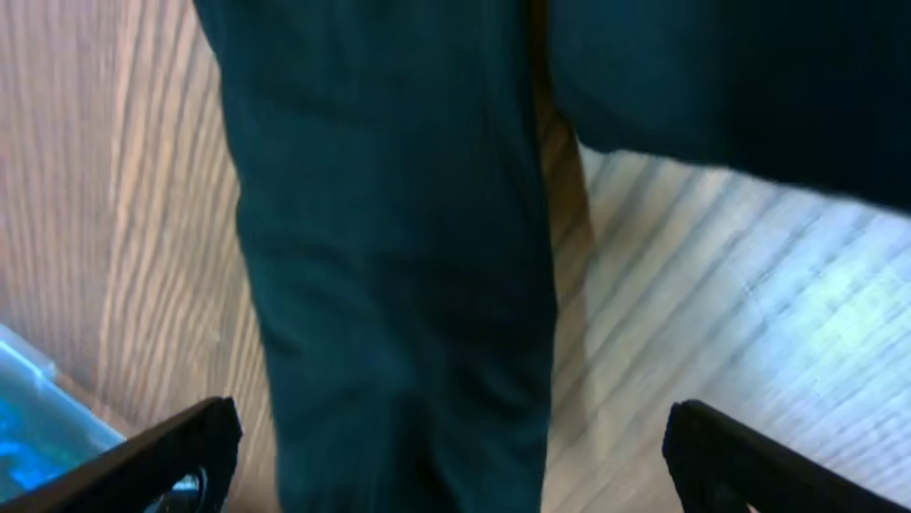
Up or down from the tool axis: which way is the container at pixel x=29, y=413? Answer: Down
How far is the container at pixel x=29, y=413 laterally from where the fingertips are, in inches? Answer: Left: 10.6 inches
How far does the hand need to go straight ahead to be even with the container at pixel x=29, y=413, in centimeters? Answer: 14.9 centimeters
